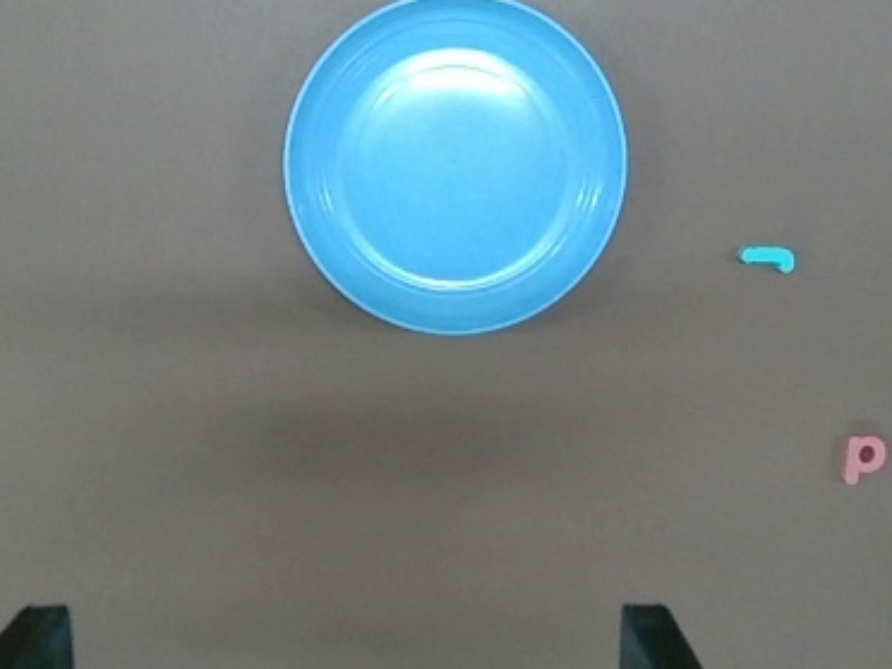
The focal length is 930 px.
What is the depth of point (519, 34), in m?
0.532
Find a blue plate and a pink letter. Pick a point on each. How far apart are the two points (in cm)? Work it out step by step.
Blue plate: at (456, 130), depth ≈ 54.6 cm
Pink letter: at (866, 454), depth ≈ 59.3 cm
Difference across the image ≈ 33.3 cm
Depth difference = 59.3 − 54.6 = 4.7 cm
Straight-line distance = √(difference across the image² + depth difference²) = √(33.3² + 4.7²) = 33.6 cm
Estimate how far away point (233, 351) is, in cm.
57.7
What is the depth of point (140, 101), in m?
0.551
